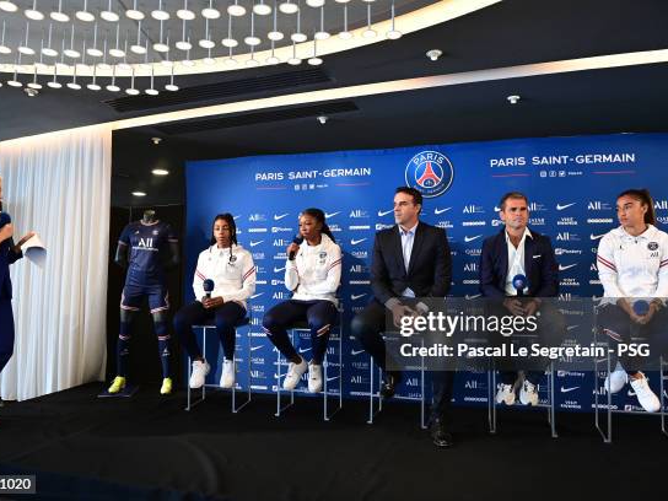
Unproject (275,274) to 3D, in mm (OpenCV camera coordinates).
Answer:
(-558, 228, 4507)

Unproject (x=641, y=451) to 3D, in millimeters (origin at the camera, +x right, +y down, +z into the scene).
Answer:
(1769, 1156, 2799)

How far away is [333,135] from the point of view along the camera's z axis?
492 centimetres

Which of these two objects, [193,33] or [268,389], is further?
[268,389]

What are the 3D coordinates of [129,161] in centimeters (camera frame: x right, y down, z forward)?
(-237, -103, 541)

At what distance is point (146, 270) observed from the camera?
416cm

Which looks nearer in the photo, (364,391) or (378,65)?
(378,65)

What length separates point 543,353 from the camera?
10.3ft

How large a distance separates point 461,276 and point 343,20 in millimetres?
2216

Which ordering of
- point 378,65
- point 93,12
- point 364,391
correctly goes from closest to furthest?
point 93,12
point 378,65
point 364,391

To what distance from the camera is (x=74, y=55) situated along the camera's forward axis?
2.84 meters

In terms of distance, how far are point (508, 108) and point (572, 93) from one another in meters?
0.52

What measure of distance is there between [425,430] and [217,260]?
6.87ft

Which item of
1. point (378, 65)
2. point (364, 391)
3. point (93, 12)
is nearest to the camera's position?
point (93, 12)

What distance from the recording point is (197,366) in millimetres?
3684

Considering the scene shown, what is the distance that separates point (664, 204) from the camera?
3840 mm

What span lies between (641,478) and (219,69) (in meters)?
3.59

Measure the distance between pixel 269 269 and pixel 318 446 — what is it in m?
2.04

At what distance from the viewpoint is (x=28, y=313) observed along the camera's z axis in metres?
4.75

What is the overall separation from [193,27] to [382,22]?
125cm

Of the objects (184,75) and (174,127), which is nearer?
(184,75)

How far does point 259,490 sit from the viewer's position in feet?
7.19

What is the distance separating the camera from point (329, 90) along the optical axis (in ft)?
12.9
